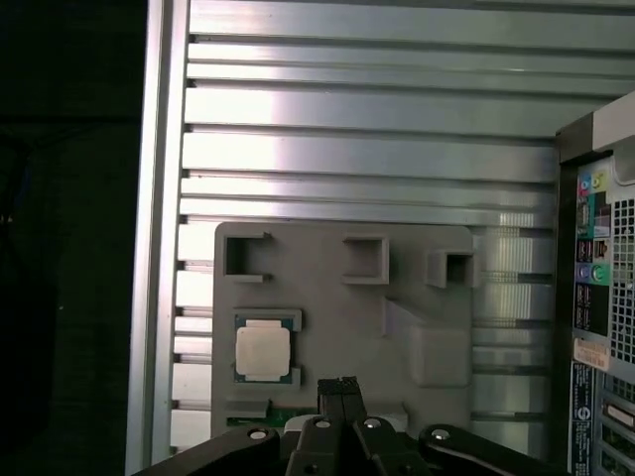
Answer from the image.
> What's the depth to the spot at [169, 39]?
approx. 34.6 centimetres
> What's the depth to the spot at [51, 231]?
approx. 117.6 centimetres
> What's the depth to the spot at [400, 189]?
approx. 34.1 centimetres
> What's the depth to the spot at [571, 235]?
approx. 32.0 centimetres
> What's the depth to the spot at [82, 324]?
approx. 116.5 centimetres
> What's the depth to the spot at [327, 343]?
approx. 33.1 centimetres
